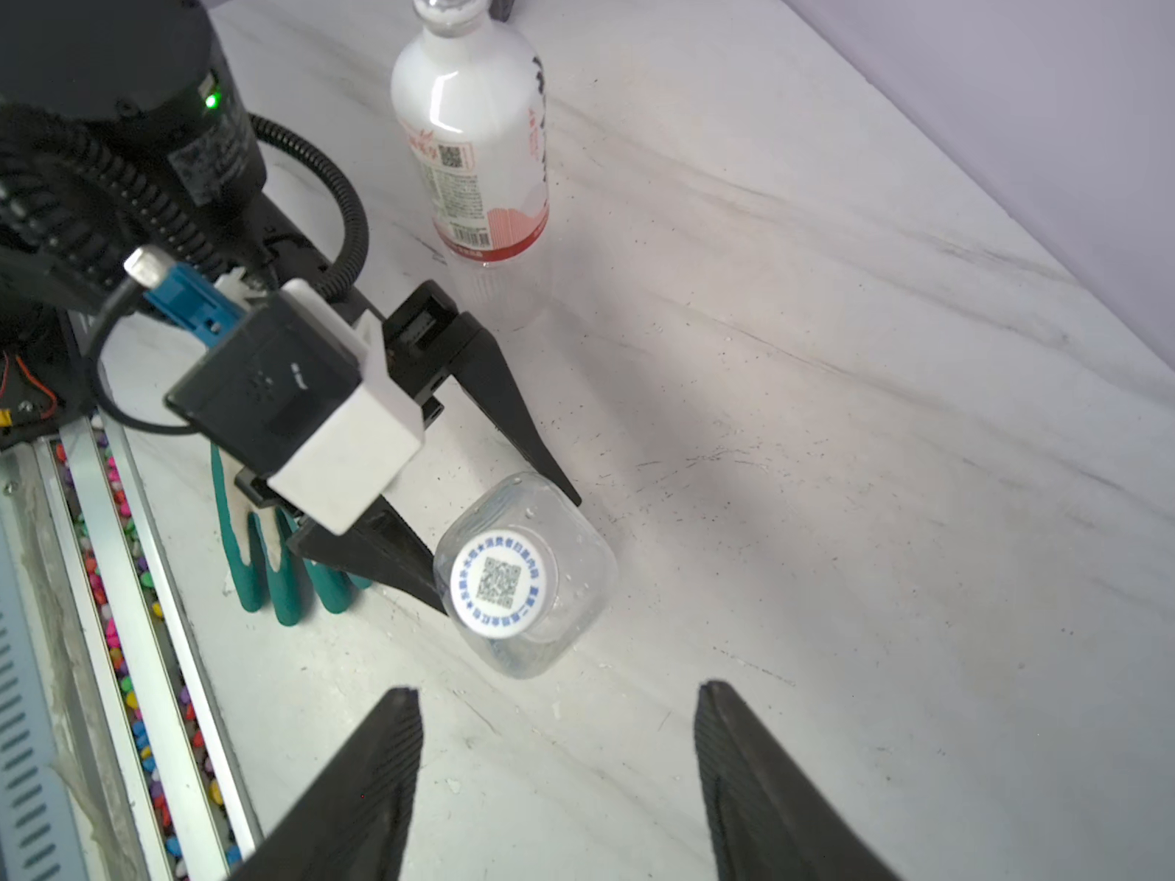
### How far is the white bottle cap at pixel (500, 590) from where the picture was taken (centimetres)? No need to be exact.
Maybe 15 cm.

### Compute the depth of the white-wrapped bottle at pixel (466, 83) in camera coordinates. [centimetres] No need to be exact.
That's 22 cm.

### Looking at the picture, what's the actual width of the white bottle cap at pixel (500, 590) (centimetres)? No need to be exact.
About 3 cm, judging by the image.

